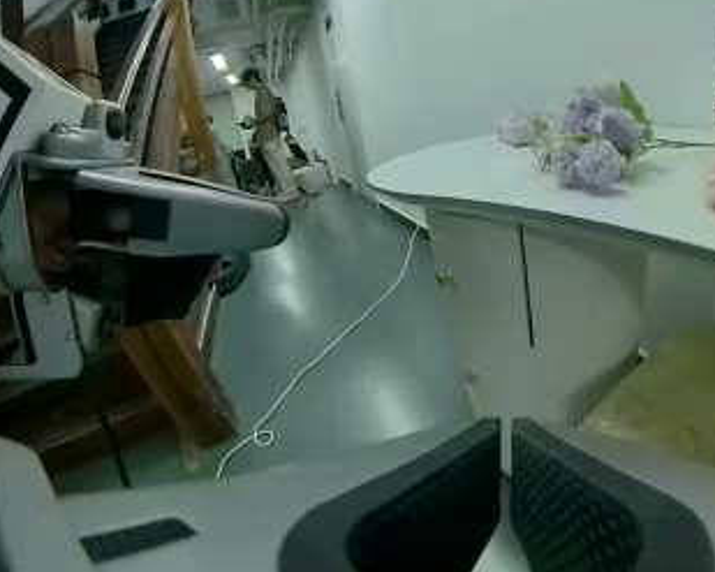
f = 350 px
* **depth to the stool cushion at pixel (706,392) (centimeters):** 33
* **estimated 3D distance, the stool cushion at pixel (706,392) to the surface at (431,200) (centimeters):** 49
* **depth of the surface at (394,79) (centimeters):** 200
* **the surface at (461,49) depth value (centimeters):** 117
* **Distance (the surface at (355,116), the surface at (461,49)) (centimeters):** 227
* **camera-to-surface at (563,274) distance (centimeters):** 41
